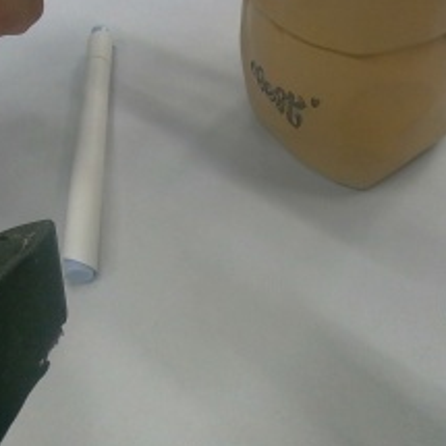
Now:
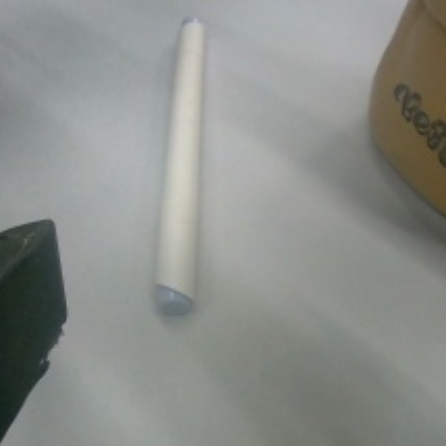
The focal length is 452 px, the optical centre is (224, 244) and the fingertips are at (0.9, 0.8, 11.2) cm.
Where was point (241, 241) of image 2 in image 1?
[141, 214]
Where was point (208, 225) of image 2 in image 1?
[113, 203]
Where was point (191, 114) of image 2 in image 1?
[97, 112]
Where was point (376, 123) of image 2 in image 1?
[251, 97]
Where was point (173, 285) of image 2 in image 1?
[77, 257]
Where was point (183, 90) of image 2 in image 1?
[90, 91]
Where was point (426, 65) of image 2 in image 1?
[259, 42]
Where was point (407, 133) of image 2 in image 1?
[266, 102]
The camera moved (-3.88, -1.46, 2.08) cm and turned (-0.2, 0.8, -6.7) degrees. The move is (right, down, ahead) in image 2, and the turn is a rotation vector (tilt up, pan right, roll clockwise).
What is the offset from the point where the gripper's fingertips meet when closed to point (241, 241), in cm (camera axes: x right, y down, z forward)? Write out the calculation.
In image 1: (141, 214)
Lens distortion: small
With the camera's turn undone = (141, 214) rotated by (0.2, -0.8, 6.7) degrees = (139, 202)
Shift in x = 139 - 241 = -102 px
Pixels from centre = 139 - 224 = -85 px
Depth = (focal length * move right - pixels from centre * move ahead) / shift = (452 * (-3.88) - (-85) * 2.08) / (-102) = (-1753.76 - (-176.8)) / (-102) = -1576.96 / (-102) = 15.5 cm
Right of the camera = (x - centre x) * depth / focal length = (241 - 224) * 15.5 / 452 = 0.6 cm
Down from the camera = (y - centre y) * depth / focal length = (241 - 244) * 15.5 / 452 = -0.1 cm
Offset = (right, down, depth) - fingertips = (0.6, -0.1, 15.5) - (0.9, 0.8, 11.2) = (-0.3, -0.9, 4.3) cm
Between the fingers? no
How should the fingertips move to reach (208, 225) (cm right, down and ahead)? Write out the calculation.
In image 1: (113, 203)
Lens distortion: small
With the camera's turn undone = (113, 203) rotated by (0.2, -0.8, 6.7) degrees = (112, 188)
Shift in x = 112 - 208 = -96 px
Pixels from centre = 112 - 224 = -112 px
Depth = (focal length * move right - pixels from centre * move ahead) / shift = (452 * (-3.88) - (-112) * 2.08) / (-96) = (-1753.76 - (-232.96)) / (-96) = -1520.8 / (-96) = 15.8 cm
Right of the camera = (x - centre x) * depth / focal length = (208 - 224) * 15.8 / 452 = -0.6 cm
Down from the camera = (y - centre y) * depth / focal length = (225 - 244) * 15.8 / 452 = -0.7 cm
Offset = (right, down, depth) - fingertips = (-0.6, -0.7, 15.8) - (0.9, 0.8, 11.2) = (-1.5, -1.5, 4.6) cm
Between the fingers? no
